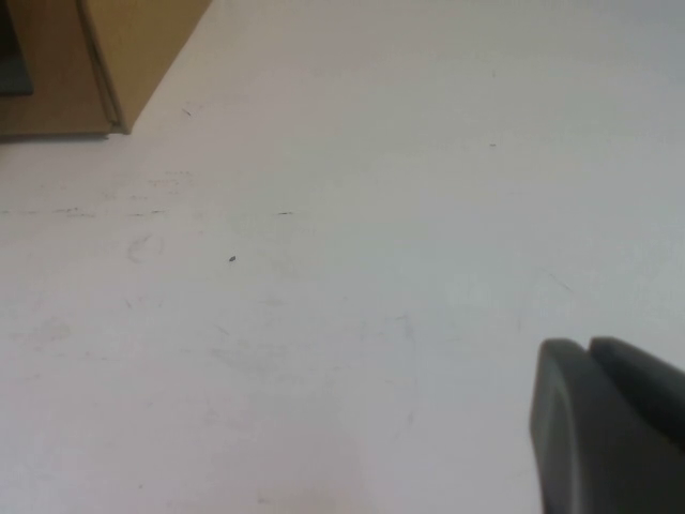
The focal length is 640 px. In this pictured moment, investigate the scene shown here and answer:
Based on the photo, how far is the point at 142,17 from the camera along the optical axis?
482mm

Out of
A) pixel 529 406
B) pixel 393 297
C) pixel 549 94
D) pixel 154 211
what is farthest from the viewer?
pixel 549 94

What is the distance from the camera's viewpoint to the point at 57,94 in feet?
1.43

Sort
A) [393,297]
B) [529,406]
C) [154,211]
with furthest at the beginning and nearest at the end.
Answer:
[154,211] → [393,297] → [529,406]

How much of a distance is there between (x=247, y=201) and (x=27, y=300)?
0.13 meters

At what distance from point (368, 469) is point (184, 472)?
0.07 meters

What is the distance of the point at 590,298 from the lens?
0.31 meters

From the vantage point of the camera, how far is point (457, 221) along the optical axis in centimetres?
35.8

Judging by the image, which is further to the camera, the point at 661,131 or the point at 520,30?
the point at 520,30

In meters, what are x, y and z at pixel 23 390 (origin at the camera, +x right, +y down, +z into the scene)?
(-0.137, 0.056, 0.288)

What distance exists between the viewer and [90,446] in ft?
0.86

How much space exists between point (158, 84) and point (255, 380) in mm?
312

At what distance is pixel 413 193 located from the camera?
0.38m

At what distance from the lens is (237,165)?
415mm

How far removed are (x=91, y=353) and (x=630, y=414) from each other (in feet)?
0.90

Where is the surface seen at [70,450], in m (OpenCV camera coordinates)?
(-0.106, 0.075, 0.263)

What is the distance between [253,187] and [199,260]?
7.0 cm

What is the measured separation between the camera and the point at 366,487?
242 mm

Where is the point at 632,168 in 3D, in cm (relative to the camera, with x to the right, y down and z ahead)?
(17.6, -5.7, 38.6)

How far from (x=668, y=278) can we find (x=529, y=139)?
0.458 feet

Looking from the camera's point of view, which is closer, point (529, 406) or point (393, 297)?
point (529, 406)

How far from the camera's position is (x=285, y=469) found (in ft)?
0.82

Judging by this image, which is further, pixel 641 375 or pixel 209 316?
pixel 209 316
